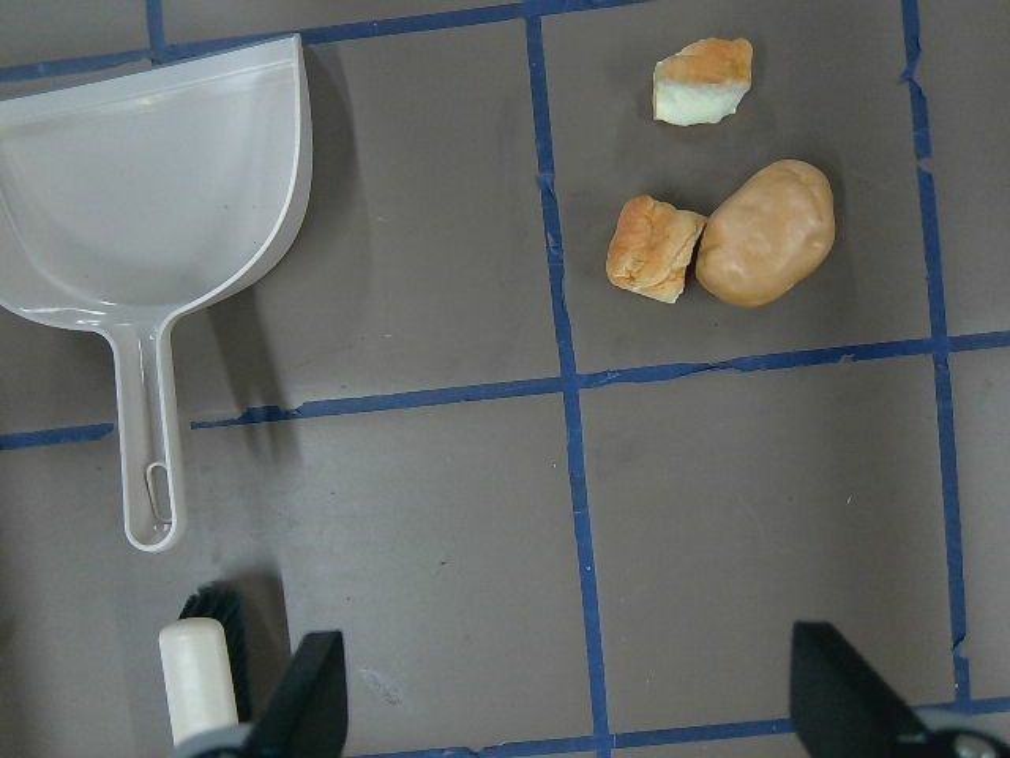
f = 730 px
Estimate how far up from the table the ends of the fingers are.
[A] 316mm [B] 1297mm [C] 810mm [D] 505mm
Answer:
[A] 316mm
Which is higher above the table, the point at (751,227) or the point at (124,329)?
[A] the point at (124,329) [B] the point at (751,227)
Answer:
[A] the point at (124,329)
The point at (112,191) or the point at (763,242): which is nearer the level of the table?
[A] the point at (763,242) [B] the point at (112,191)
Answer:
[B] the point at (112,191)
